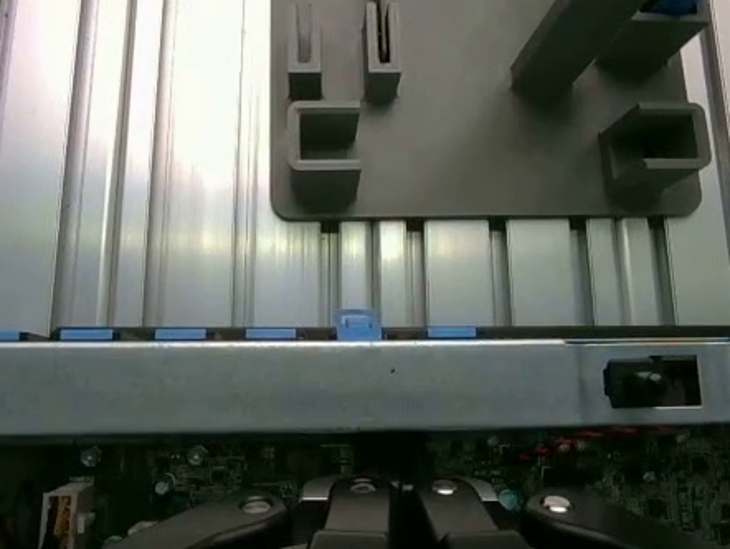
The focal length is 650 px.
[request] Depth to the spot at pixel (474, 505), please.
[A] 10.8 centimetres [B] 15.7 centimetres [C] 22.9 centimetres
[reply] A
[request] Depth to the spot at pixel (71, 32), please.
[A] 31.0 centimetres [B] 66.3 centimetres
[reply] A
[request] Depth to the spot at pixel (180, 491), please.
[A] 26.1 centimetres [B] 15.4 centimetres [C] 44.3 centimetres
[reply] A
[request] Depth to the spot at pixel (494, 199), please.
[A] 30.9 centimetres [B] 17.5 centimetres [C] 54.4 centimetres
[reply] A
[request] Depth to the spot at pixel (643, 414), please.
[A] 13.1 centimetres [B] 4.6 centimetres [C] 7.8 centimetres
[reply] A
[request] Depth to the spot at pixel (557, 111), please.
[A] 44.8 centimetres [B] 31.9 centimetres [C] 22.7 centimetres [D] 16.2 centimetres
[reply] B
